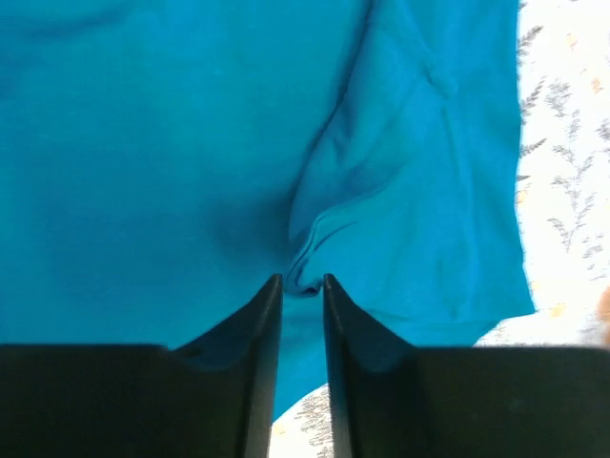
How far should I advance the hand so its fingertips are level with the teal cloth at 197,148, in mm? 74
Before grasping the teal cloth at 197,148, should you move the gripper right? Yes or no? no
